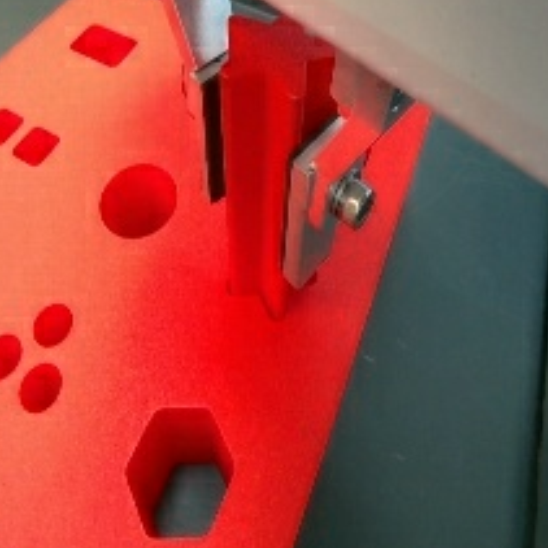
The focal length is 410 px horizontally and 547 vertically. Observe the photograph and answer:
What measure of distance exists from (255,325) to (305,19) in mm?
97

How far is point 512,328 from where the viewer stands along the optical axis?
22.9 cm

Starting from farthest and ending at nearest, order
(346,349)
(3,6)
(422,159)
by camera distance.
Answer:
(3,6), (422,159), (346,349)

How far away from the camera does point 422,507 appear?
0.182 metres

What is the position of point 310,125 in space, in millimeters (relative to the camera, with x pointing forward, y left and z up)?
(128, -11, 34)

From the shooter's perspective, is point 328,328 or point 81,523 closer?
point 81,523

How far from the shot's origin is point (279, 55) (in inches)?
4.92

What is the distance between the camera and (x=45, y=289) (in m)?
0.159

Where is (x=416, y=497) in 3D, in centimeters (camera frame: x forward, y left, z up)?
(18.4, -6.4, -7.6)

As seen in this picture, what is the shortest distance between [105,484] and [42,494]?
20mm

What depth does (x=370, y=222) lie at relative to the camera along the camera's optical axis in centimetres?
18.8

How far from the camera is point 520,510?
186 mm

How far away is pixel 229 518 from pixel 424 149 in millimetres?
234

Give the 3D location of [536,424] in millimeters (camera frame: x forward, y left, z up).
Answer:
(205, -128, -56)

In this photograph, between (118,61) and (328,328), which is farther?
(118,61)

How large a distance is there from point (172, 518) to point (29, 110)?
17.2 centimetres

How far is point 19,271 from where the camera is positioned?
0.162 metres

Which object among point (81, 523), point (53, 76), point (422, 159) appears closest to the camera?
point (81, 523)

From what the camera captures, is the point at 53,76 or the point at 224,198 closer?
the point at 224,198

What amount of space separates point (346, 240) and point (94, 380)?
113 mm

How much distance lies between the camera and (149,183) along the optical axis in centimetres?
19.8

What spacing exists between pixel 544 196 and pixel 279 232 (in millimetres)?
217

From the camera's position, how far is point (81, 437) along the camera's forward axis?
13.4cm
